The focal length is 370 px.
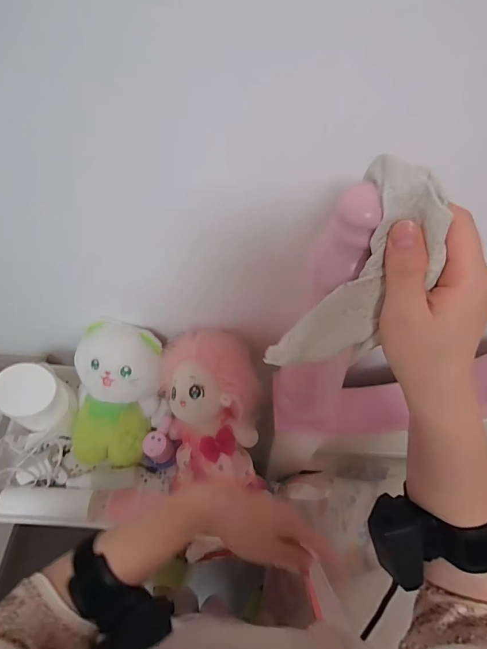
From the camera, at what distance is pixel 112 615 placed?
1.080 feet

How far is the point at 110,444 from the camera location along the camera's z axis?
0.569 m

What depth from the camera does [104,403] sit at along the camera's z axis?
1.801 feet

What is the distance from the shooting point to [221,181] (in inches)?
35.00

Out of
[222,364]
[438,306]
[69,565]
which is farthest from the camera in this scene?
[222,364]

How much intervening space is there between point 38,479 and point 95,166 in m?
0.912

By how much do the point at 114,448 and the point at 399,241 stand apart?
1.681 feet

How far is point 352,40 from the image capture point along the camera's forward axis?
68.4 cm

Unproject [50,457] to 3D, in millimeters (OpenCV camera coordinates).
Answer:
(-284, 196, 548)

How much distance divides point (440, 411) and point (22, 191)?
121.1 cm

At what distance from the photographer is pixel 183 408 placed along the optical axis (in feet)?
1.686

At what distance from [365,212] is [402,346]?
85mm

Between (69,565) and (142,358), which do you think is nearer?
(69,565)

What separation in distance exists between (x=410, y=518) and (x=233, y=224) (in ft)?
2.534

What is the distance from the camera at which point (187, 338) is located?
545mm

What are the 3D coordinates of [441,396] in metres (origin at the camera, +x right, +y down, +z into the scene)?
(0.122, 0.044, 0.235)

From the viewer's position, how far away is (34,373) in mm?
516

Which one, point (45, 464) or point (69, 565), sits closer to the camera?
point (69, 565)

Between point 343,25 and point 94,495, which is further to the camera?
point 343,25

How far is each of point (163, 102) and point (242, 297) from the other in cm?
49.9

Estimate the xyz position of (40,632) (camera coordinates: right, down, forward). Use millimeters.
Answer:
(-159, 239, 296)

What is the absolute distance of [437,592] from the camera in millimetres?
303

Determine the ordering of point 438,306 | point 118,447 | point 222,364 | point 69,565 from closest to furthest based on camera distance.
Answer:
1. point 438,306
2. point 69,565
3. point 222,364
4. point 118,447
